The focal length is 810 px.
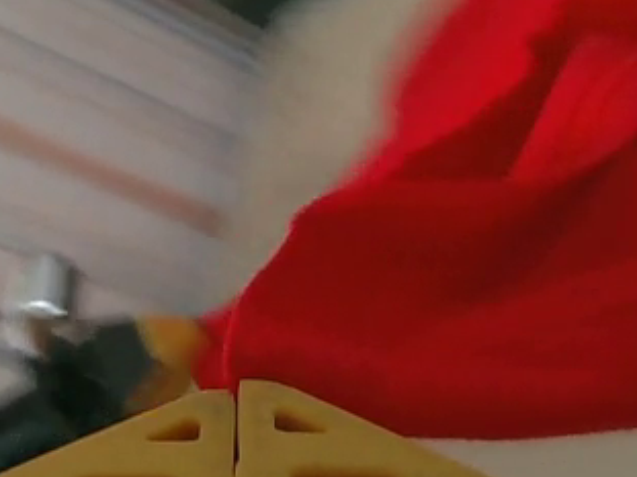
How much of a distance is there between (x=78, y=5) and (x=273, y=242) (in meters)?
0.39

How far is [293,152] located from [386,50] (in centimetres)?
15.5

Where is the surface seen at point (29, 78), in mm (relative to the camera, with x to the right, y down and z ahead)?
(-333, -183, 888)

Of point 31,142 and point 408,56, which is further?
point 31,142

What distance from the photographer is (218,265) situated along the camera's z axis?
92.0 centimetres

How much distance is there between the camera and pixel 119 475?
2.92 inches

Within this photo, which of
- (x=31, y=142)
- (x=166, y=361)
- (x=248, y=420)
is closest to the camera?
(x=248, y=420)

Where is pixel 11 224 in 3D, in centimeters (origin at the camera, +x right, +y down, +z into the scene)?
(-33.5, -1.5, 85.6)

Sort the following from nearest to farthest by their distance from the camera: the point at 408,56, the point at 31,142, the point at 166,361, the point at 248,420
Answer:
the point at 248,420 < the point at 166,361 < the point at 408,56 < the point at 31,142

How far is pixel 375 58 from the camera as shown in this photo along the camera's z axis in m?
0.78

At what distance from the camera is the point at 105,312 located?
0.91 m

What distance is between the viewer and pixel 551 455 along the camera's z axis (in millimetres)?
475

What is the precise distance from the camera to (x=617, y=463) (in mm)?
442

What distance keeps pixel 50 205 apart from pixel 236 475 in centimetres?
86.5

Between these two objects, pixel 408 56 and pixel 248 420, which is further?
pixel 408 56

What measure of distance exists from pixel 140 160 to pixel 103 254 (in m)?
0.12

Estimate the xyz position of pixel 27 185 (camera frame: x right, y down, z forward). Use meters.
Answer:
(-0.324, -0.058, 0.872)

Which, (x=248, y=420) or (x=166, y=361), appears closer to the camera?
(x=248, y=420)

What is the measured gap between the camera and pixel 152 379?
18.50 inches

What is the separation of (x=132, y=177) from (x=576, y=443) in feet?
2.06

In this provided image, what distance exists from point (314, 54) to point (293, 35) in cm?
8.3

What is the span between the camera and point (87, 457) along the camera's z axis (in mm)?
75

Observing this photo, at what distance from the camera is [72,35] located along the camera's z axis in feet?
3.03
